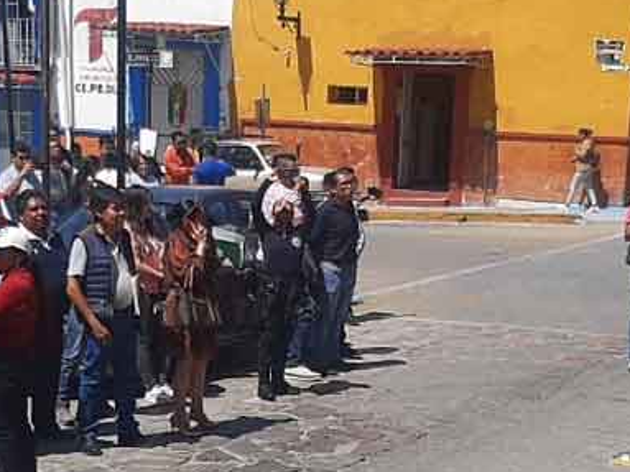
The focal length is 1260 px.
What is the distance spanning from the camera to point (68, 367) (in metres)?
8.37

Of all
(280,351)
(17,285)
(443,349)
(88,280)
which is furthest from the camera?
(443,349)

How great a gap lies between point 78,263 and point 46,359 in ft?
3.45

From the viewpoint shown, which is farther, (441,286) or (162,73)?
(162,73)

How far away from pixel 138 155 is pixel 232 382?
8.82m

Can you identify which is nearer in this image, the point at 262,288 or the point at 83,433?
the point at 83,433

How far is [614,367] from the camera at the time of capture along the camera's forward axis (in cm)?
1071

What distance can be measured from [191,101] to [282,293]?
1921cm

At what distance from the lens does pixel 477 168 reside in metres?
25.3

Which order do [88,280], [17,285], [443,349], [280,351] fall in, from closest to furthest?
1. [17,285]
2. [88,280]
3. [280,351]
4. [443,349]

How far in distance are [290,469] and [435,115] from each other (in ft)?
63.4

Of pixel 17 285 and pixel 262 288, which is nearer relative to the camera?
pixel 17 285

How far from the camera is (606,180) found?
958 inches

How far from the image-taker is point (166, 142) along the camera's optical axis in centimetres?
2678

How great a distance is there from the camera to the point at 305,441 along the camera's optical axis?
27.1 feet

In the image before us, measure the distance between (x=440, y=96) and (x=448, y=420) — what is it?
17.8 meters

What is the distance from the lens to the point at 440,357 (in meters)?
11.1

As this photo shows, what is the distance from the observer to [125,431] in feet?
26.2

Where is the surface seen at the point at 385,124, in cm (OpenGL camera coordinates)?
(144, 229, -2582)

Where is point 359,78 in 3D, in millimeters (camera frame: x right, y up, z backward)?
(909, 3260, -25962)

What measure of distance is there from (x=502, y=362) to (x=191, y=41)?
1781 cm

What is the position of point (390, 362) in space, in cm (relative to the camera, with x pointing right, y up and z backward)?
(64, -108, -1090)

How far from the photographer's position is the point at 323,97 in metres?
26.4
